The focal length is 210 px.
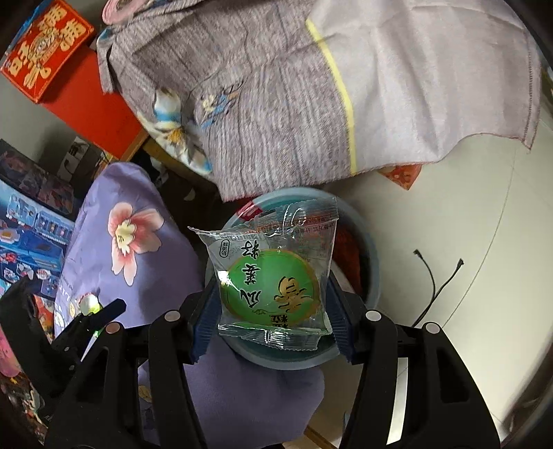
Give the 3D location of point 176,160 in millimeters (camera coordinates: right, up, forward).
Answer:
(-285, 182, 557)

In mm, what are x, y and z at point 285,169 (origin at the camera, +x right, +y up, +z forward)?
(16, 74, 291)

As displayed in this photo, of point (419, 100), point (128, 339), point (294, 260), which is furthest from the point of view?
point (419, 100)

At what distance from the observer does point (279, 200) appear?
29.9 cm

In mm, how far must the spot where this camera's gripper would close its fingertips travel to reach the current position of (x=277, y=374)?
183

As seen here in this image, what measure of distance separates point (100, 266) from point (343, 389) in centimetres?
73.7

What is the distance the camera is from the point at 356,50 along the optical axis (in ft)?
0.733

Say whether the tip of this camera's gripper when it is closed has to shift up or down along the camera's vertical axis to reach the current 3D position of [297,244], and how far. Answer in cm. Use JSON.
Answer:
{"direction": "up", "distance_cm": 2.7}

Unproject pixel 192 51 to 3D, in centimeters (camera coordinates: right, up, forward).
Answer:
(-18.1, 38.0, 33.1)

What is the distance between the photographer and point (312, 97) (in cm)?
27.1

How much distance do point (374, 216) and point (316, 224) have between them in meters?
0.632

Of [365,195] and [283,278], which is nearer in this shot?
[283,278]

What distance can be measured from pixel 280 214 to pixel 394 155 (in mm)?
293

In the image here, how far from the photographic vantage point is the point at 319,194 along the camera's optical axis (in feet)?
0.873

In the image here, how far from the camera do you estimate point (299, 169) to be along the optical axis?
0.947ft

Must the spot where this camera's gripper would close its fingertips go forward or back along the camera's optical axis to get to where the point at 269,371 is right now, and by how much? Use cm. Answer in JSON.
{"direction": "forward", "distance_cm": 9.2}

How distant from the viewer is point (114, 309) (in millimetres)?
181

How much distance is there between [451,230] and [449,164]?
0.265 meters

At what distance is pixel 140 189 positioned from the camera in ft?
1.295

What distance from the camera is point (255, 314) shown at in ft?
0.326

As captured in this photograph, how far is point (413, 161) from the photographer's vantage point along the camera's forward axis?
0.282 meters

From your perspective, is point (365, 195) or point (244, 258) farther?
point (365, 195)

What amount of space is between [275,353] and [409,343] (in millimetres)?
217

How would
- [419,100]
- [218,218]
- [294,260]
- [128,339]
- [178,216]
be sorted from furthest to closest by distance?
[218,218] → [178,216] → [419,100] → [294,260] → [128,339]

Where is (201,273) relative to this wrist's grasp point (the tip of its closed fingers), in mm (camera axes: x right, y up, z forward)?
(-112, -42, 179)

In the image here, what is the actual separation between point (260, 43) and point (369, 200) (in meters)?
0.577

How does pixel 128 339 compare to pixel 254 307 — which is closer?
pixel 128 339
